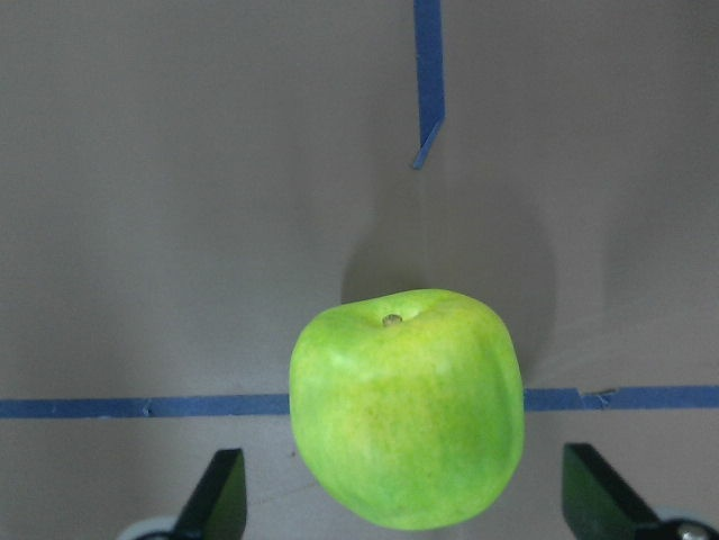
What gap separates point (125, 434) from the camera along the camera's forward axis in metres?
0.248

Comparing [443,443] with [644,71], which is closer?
[443,443]

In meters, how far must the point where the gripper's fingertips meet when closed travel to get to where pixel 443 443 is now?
0.017

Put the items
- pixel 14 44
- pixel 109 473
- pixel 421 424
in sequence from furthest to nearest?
1. pixel 109 473
2. pixel 14 44
3. pixel 421 424

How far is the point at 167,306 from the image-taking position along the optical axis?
0.232m

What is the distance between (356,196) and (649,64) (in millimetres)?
117

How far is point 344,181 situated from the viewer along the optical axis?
21.0 cm

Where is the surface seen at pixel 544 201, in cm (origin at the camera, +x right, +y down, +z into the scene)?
(7.0, -2.6, 20.1)

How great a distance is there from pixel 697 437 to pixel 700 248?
0.078m

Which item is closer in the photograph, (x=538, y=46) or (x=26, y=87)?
(x=538, y=46)

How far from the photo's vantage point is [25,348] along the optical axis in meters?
0.246

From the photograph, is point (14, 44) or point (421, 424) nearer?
point (421, 424)

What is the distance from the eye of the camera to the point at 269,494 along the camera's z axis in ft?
0.801

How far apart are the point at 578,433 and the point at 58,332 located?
0.772 feet

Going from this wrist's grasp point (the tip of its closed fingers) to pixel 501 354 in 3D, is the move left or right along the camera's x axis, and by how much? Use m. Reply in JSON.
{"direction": "right", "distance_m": 0.032}

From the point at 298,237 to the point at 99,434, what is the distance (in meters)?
0.140

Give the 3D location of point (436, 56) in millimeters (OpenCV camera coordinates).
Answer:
(28, -80, 196)

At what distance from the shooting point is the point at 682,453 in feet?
0.702

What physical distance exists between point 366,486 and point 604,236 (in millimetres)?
129

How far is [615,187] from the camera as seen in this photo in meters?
0.197

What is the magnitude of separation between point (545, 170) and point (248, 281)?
0.128 metres

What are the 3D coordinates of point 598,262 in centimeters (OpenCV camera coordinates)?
(9.2, -0.3, 20.3)

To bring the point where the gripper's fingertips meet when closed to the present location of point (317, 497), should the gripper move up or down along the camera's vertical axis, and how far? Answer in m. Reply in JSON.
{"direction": "down", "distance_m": 0.047}

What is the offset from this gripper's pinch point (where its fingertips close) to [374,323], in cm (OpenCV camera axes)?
(-0.8, -4.0, 1.1)

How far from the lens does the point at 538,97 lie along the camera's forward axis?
0.194m

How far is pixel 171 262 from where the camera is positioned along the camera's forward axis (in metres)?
0.227

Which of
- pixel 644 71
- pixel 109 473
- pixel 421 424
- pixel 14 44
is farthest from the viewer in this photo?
pixel 109 473
